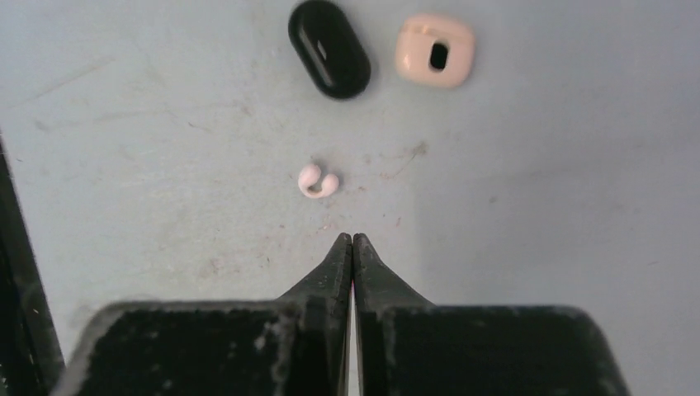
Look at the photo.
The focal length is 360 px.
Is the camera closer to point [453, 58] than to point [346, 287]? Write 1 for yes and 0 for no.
0
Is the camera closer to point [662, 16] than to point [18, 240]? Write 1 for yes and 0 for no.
0
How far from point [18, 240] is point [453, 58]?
0.306 m
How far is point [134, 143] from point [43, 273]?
0.104 m
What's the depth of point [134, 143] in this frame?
0.229 m
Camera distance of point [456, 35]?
0.231 m
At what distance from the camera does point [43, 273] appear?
0.229 m
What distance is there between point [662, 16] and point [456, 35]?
0.192 m
